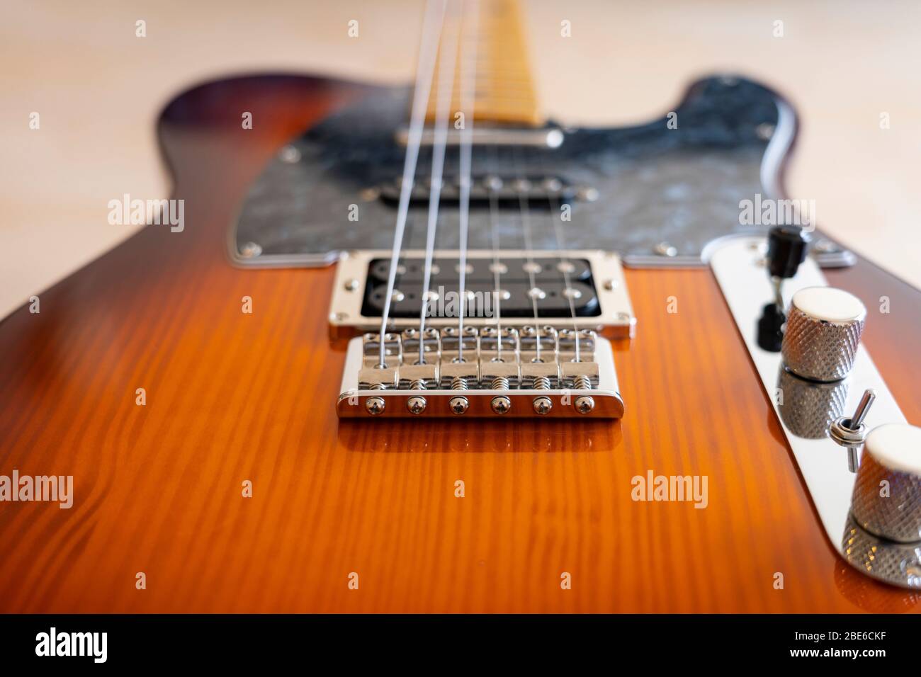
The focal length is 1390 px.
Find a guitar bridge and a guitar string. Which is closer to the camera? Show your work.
Guitar bridge: at (479, 375), depth ≈ 35.9 cm
Guitar string: at (528, 248), depth ≈ 43.0 cm
Comparison: 35.9 < 43.0
Answer: guitar bridge
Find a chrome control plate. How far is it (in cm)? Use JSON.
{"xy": [814, 411], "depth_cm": 36.0}
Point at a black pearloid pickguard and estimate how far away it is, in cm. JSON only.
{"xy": [604, 160], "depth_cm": 49.5}
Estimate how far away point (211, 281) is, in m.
0.420
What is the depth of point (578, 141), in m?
0.507
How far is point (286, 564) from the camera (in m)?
0.320
